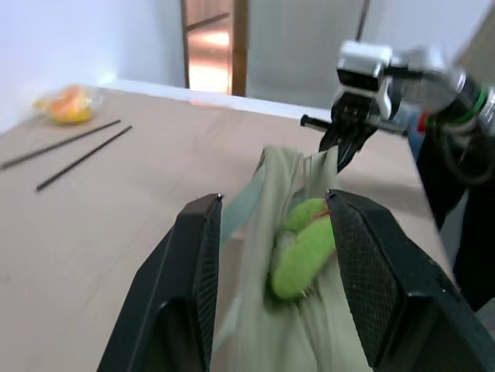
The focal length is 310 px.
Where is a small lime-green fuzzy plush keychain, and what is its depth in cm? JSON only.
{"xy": [305, 246], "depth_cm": 23.3}
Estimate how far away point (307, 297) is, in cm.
29.2
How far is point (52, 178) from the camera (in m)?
0.459
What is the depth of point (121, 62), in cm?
85.5
